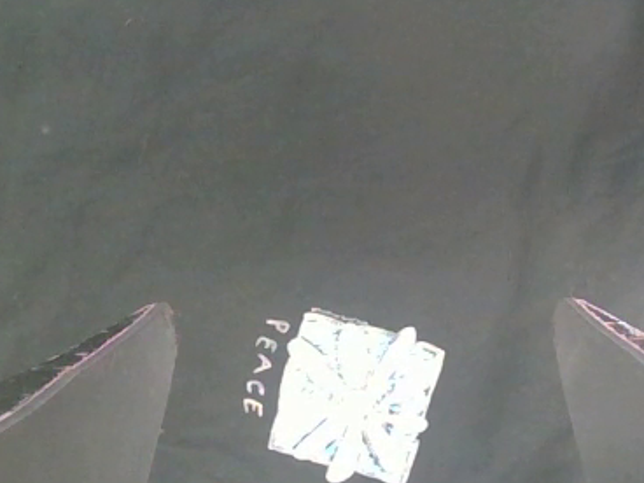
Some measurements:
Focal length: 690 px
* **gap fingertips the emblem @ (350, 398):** 7 inches
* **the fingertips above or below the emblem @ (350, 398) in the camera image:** above
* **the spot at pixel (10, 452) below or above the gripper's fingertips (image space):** below
